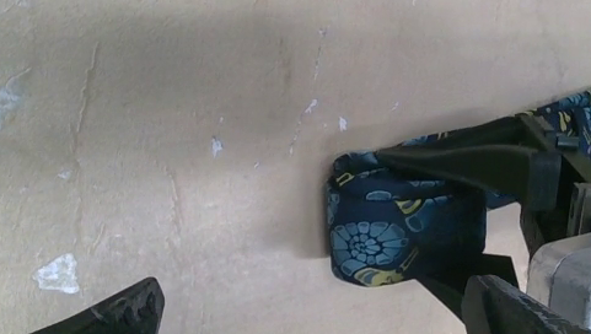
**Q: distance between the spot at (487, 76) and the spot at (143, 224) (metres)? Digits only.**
0.227

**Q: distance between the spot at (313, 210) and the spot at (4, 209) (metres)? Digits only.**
0.139

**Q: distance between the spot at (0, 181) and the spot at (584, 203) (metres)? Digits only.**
0.220

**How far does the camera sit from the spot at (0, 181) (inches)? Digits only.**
8.3

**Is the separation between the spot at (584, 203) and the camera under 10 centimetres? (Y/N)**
N

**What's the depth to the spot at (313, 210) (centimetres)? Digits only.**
28.1

